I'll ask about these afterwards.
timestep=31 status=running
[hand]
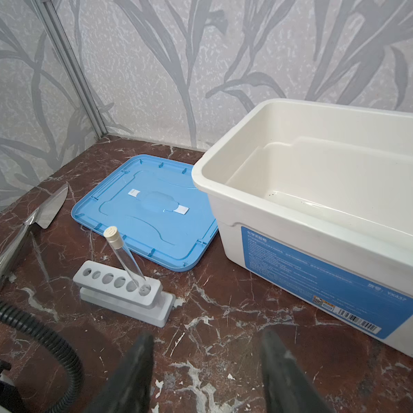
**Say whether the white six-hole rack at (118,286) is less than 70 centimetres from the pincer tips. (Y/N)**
Y

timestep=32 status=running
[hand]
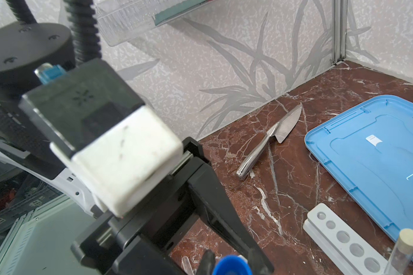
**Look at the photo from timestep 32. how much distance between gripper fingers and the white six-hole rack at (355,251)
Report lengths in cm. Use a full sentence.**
The white six-hole rack at (355,251) lies roughly 27.9 centimetres from the fingertips.

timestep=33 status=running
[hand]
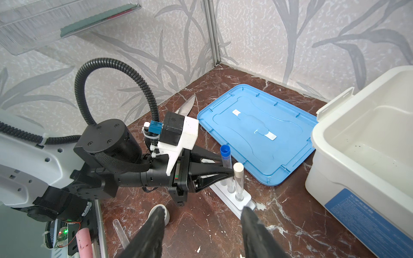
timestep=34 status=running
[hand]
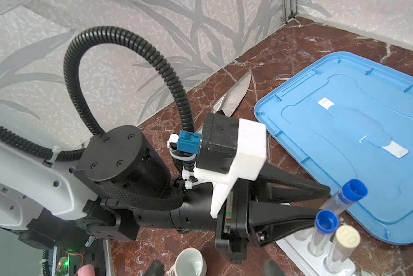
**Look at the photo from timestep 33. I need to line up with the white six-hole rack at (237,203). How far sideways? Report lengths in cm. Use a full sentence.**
The left/right displacement of the white six-hole rack at (237,203) relative to the tool tip is 7.5 centimetres right.

